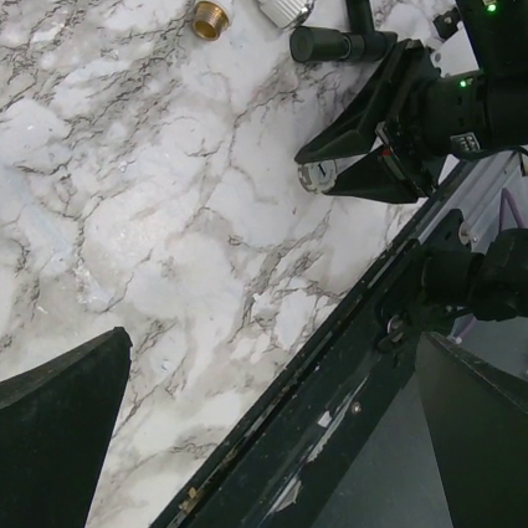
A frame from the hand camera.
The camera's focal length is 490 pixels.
Find the depth of the white tap fitting. Report lengths in inches. Answer in JSON.
Answer:
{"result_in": 14.0}
